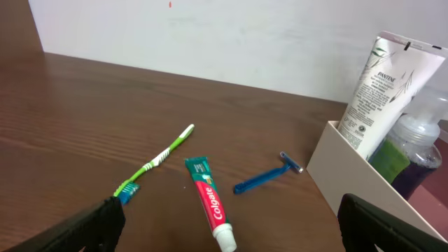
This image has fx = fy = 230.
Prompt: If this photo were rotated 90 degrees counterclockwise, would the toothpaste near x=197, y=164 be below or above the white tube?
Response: Below

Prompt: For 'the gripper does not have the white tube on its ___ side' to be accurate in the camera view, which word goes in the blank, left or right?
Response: Left

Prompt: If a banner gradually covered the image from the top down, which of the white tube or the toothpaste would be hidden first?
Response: The white tube

